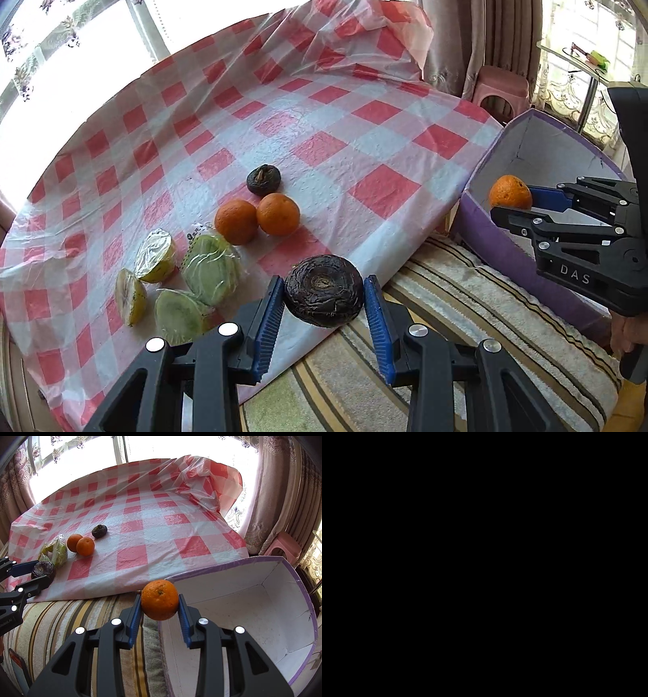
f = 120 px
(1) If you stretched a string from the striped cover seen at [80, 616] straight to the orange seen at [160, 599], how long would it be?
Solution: Approx. 13.1 centimetres.
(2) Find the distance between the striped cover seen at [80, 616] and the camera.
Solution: Approx. 14.3 centimetres.
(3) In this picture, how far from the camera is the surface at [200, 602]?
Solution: Approx. 26.6 centimetres.
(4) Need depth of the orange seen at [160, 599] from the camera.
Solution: Approx. 10.0 centimetres.
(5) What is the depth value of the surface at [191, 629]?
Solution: Approx. 7.3 centimetres.
